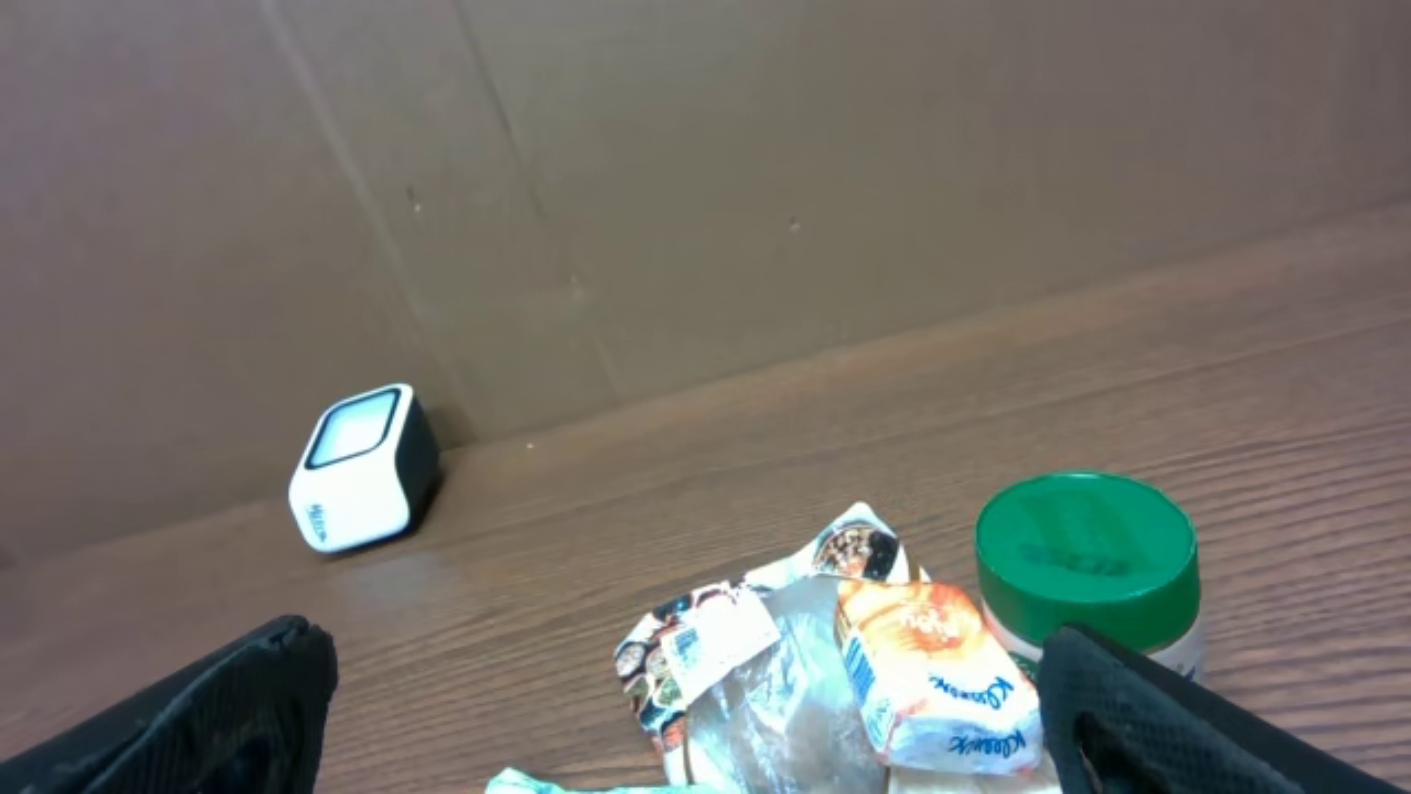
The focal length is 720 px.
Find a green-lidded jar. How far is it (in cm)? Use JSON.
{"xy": [1085, 561], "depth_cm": 22.2}
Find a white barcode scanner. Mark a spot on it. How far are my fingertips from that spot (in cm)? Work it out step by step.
Where the fingertips would meet: at (697, 656), depth ~ 9.5 cm
White barcode scanner: at (362, 468), depth ~ 54.6 cm
Forward = object depth - fingertip depth = 54.6 - 9.5 = 45.1 cm
Right of the fingertips ~ -25.8 cm
Down from the fingertips ~ 2.3 cm
Total distance = sqrt(forward**2 + right**2 + down**2) = sqrt(45.1**2 + (-25.8)**2 + 2.3**2) = 52.0 cm
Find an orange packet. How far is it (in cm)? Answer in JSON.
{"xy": [938, 676], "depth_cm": 23.2}
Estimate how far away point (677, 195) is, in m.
0.583
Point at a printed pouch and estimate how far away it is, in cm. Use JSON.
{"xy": [728, 629], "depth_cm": 31.1}
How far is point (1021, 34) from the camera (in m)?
0.515
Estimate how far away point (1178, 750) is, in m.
0.069
